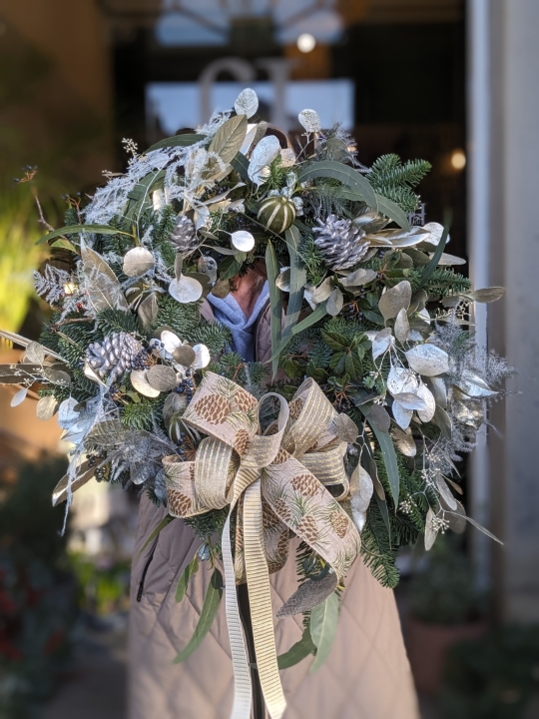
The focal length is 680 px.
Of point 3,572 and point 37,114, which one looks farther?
point 37,114

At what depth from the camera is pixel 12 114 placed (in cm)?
228

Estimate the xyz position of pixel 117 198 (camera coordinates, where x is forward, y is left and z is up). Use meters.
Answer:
(0.83, 0.19, 0.20)

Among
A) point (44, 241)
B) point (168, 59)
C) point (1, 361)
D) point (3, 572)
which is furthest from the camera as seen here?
point (168, 59)

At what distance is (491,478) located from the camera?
2021 mm

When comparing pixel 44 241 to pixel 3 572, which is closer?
pixel 44 241

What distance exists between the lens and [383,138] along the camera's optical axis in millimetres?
2131

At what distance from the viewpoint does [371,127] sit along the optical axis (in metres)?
2.24

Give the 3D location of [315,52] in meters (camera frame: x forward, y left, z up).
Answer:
(2.75, -0.19, 1.23)

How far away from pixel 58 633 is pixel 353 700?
115 centimetres

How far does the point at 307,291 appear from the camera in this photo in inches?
32.2

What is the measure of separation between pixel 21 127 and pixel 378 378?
1952mm

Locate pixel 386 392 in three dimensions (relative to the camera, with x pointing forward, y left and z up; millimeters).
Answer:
(812, -139, -40)

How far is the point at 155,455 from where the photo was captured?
80cm

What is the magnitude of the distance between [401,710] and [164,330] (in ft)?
2.44

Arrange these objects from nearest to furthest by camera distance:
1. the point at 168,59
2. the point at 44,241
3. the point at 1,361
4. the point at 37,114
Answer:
the point at 44,241, the point at 1,361, the point at 37,114, the point at 168,59

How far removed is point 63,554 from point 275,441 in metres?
1.62

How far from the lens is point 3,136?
219cm

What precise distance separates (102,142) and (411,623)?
1916mm

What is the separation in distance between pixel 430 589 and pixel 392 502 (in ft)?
4.42

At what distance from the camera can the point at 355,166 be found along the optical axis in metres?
0.92

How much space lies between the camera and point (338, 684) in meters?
1.05

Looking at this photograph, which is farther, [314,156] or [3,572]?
[3,572]
